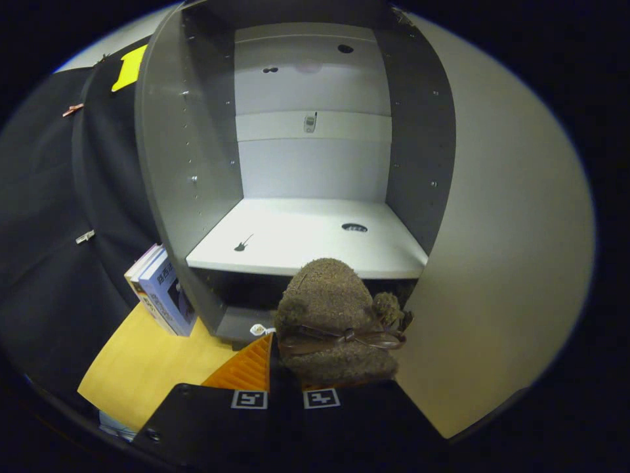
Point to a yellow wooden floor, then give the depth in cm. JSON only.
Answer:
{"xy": [143, 368], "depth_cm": 28.3}

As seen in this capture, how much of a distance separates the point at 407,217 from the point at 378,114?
26.9 cm

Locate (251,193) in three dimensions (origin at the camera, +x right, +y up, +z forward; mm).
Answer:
(-154, 124, 507)

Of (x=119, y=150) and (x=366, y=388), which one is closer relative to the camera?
(x=366, y=388)

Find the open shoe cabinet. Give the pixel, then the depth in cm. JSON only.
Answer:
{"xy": [176, 164], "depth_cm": 21.9}

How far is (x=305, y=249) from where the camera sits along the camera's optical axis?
281mm

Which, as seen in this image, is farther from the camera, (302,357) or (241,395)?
(302,357)

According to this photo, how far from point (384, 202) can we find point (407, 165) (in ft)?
0.531

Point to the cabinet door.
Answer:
(511, 262)

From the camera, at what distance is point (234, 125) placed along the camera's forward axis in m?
0.393

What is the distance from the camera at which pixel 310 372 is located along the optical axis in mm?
88

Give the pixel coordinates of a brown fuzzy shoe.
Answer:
[332, 316]

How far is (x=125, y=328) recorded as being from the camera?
36.9 cm

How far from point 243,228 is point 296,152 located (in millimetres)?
243

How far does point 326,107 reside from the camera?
387 mm

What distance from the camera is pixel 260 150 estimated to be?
0.446m

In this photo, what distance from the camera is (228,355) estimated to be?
14.93 inches

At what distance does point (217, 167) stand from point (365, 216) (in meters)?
0.291

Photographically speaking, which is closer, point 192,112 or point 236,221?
point 192,112

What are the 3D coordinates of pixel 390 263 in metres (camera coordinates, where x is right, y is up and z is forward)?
(0.096, -0.037, 0.259)

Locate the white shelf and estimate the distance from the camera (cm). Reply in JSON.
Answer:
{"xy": [307, 236], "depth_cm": 31.6}

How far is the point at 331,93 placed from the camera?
0.367 meters
